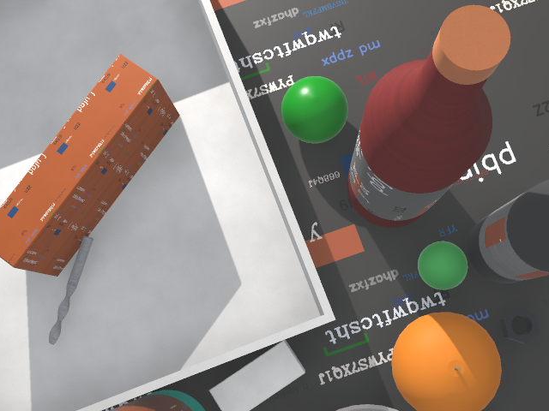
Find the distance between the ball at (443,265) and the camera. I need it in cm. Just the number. 52.9
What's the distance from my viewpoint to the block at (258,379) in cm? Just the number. 52.4
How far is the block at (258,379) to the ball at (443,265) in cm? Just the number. 17.1
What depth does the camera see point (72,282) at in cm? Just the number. 56.6
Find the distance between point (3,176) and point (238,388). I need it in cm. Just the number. 28.3
